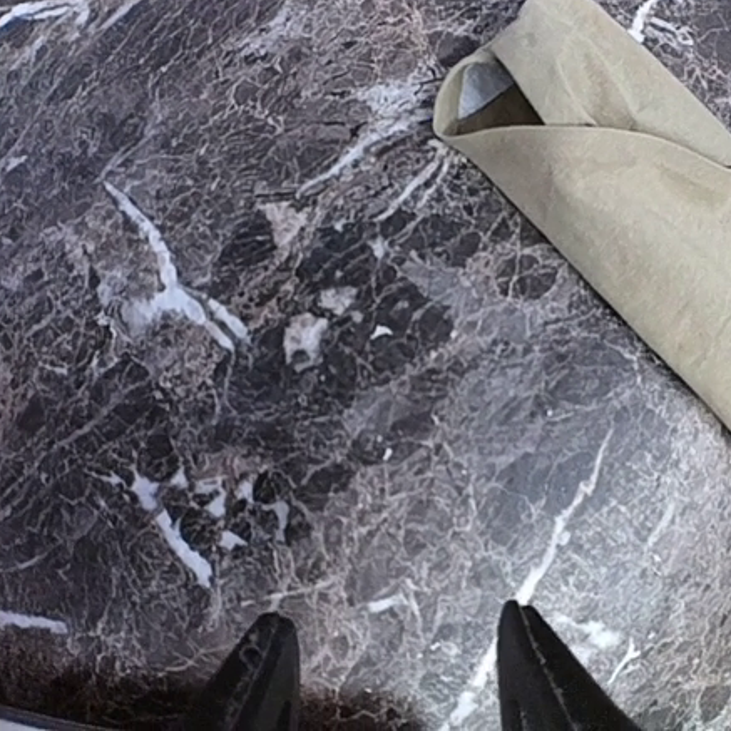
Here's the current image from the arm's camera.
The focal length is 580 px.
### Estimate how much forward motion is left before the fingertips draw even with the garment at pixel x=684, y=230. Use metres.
Estimated 0.104 metres.

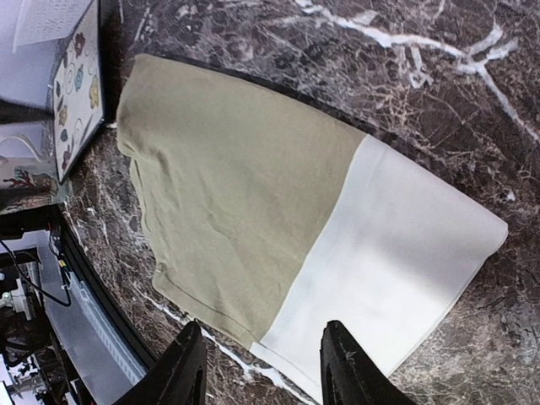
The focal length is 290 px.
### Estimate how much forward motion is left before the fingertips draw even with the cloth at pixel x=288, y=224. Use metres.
Estimated 0.072 metres.

